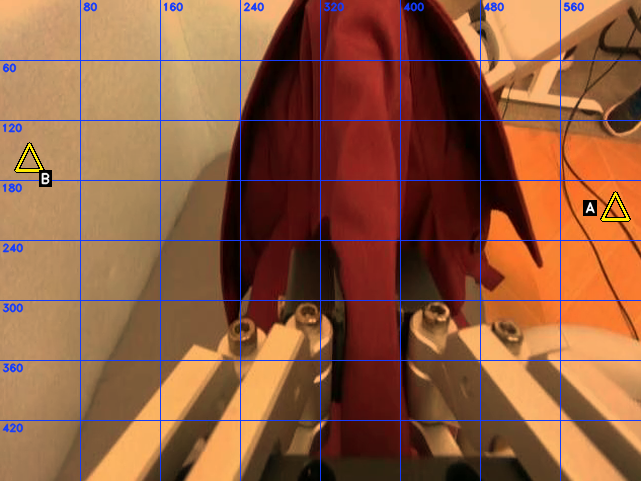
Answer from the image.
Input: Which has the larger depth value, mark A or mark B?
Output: Mark A
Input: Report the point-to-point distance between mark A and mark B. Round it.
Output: 1.67 m
